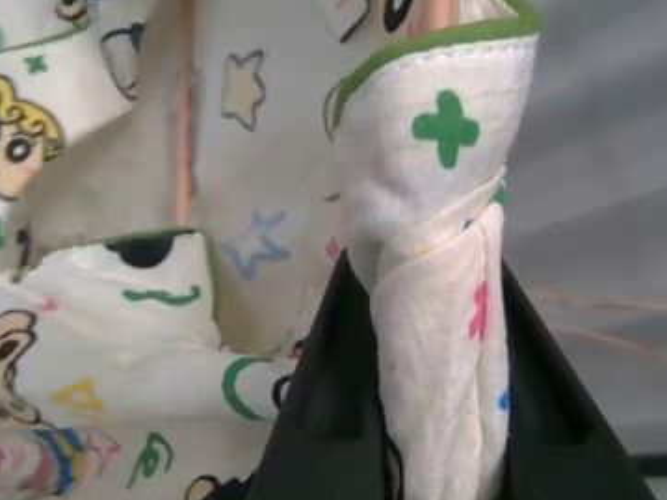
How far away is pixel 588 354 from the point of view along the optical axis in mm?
1107

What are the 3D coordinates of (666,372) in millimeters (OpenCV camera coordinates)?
(589, 217, 1027)

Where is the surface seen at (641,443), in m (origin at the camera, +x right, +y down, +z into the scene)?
(0.567, 0.355, 1.062)

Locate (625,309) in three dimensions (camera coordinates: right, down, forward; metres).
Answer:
(0.527, 0.107, 1.058)

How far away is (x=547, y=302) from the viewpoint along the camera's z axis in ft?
3.77

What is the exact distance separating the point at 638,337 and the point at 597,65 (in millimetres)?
489

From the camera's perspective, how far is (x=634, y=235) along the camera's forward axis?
40.79 inches

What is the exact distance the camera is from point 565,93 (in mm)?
1094

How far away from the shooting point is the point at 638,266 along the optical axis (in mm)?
1037

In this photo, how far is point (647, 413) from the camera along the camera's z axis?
3.458 feet

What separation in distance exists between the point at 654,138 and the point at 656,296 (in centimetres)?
27.2

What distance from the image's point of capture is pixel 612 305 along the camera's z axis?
3.517 ft

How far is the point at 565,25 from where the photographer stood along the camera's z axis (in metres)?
1.08

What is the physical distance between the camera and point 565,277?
1.12 m
